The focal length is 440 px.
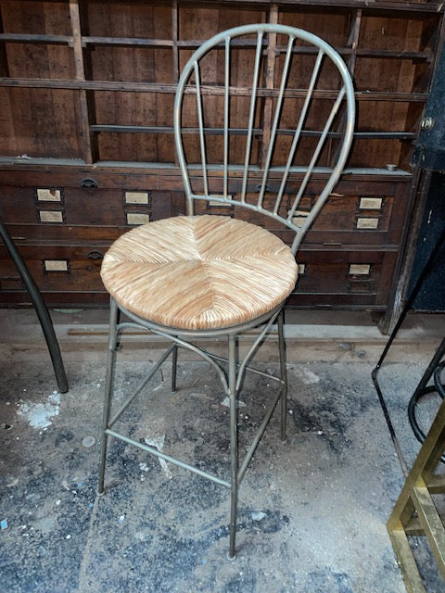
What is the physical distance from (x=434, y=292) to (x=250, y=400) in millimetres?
977

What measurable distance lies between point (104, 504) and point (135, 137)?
4.63ft

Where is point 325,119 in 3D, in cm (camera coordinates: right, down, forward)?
(44, -74, 187)

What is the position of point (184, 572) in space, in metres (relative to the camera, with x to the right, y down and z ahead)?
(-0.09, 0.68, 1.09)

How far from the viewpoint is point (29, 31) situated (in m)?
1.69

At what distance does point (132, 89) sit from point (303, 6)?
0.66 meters

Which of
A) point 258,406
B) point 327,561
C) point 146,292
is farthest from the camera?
point 258,406

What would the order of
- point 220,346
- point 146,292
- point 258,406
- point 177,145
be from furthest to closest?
point 220,346, point 258,406, point 177,145, point 146,292

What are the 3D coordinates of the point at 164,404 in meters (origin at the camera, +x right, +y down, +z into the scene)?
(-0.21, 0.39, 1.59)

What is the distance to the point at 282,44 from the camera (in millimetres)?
1624

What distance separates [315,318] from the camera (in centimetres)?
215

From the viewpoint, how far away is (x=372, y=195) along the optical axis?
177 centimetres

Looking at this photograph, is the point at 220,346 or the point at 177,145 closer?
the point at 177,145

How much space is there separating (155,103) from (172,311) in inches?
49.3

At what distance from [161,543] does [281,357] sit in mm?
587

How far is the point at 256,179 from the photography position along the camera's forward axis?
1705mm

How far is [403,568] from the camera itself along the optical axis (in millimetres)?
1092

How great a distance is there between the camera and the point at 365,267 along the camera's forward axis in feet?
6.32

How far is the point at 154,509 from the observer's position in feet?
4.05

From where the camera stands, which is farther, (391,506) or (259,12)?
(259,12)

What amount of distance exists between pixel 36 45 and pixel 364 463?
1.90m

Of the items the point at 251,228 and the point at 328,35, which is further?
the point at 328,35

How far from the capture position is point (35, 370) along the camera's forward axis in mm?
1725
